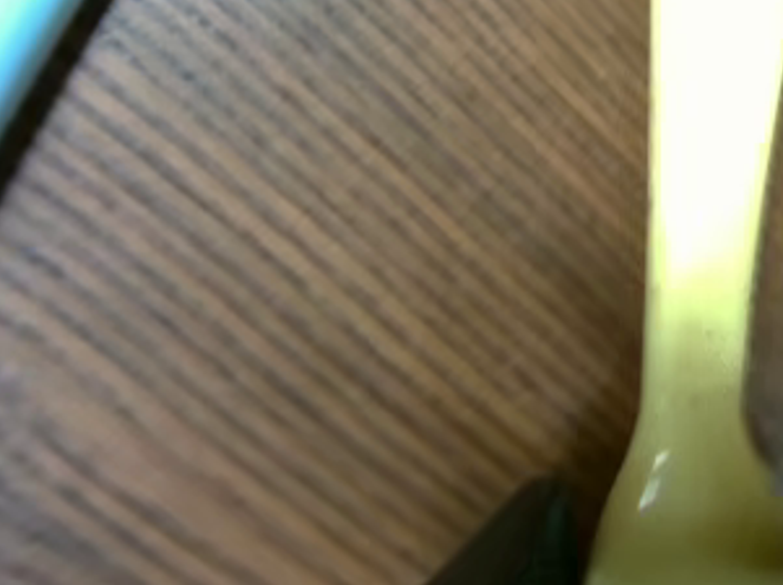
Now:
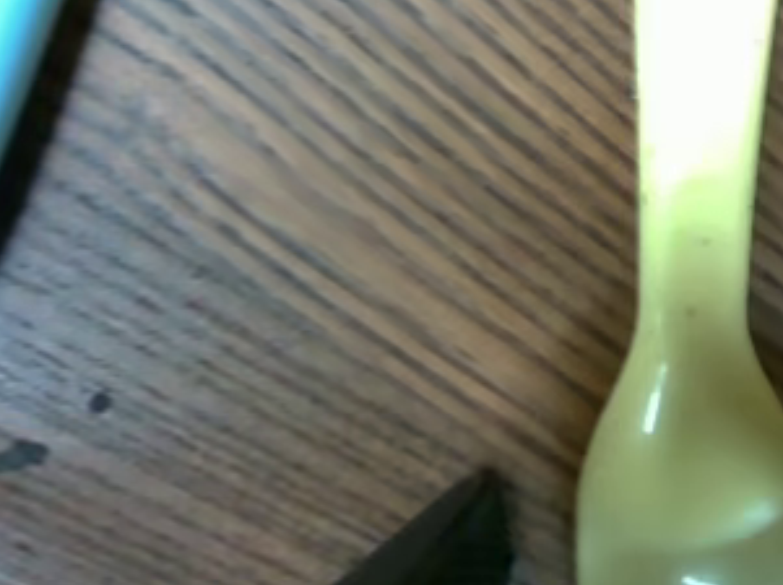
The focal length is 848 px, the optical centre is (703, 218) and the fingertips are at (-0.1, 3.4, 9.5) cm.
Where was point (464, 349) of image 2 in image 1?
out of view
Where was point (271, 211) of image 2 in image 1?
[123, 475]
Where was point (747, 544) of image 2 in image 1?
out of view
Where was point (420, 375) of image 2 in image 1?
out of view
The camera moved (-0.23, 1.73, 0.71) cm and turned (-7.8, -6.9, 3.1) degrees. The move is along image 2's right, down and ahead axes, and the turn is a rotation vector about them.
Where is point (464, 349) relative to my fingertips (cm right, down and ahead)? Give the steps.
Match in image 1: out of view, so can't triangulate
Estimated depth ≈ 9.4 cm
Right of the camera = (x - centre x) · depth / focal length = (464 - 703) · 9.4 / 848 = -2.6 cm
Down from the camera = (y - centre y) · depth / focal length = (349 - 218) · 9.4 / 848 = 1.5 cm
Offset = (right, down, depth) - fingertips = (-2.6, 1.5, 9.4) - (-0.1, 3.4, 9.5) = (-2.5, -1.9, -0.1) cm
Is that point where the fingertips would close? maybe
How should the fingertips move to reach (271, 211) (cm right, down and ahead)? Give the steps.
Match in image 1: (123, 475)
Lens distortion: small
With the camera's turn undone = (123, 475) rotated by (7.8, 6.9, -3.1) degrees = (287, 365)
Disparity in y = 365 - 211 = 154 px
Pixels from centre = 365 - 218 = 147 px
Depth = (focal length · move down - pixels from centre · move ahead) / disparity = (848 · 1.73 - 147 · 0.71) / 154 = (1467.04 - 104.37) / 154 = 1362.67 / 154 = 8.8 cm
Right of the camera = (x - centre x) · depth / focal length = (271 - 703) · 8.8 / 848 = -4.5 cm
Down from the camera = (y - centre y) · depth / focal length = (211 - 218) · 8.8 / 848 = -0.1 cm
Offset = (right, down, depth) - fingertips = (-4.5, -0.1, 8.8) - (-0.1, 3.4, 9.5) = (-4.4, -3.5, -0.7) cm
Is that point where the fingertips would close? no
